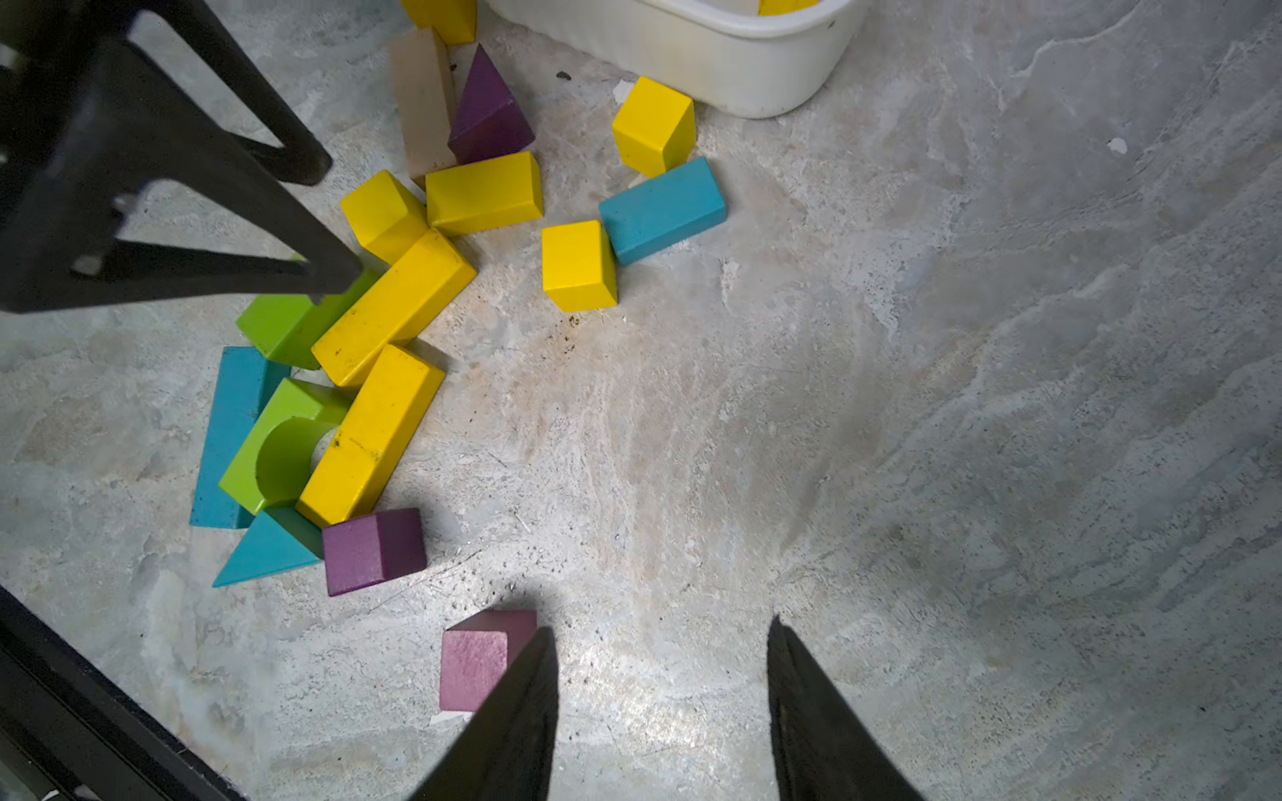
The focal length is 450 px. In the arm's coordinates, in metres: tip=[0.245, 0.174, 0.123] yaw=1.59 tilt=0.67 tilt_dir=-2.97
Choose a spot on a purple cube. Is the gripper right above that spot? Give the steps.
Purple cube: pixel (479, 659)
Going straight down, the gripper lands at: (683, 564)
Gap right in the image ≈ -0.084 m
Gap up in the image ≈ -0.033 m
Image right, in the arm's axes = (cos(yaw), sin(yaw)) = (cos(1.59), sin(1.59)) = (-0.019, 1.000)
Image up, in the arm's axes = (-sin(yaw), cos(yaw)) = (-1.000, -0.019)
Move = gap right * image right + gap up * image up = -0.084 * (-0.019, 1.000) + (-0.033) * (-1.000, -0.019) = (0.035, -0.083) m
Goal = tip + move = (0.245, 0.174) + (0.035, -0.083) = (0.280, 0.091) m
Distance to move = sqrt(0.035^2 + (-0.083)^2) = 0.090 m
Lined up (within 0.02 m)? 0.090 >= 0.02, so no
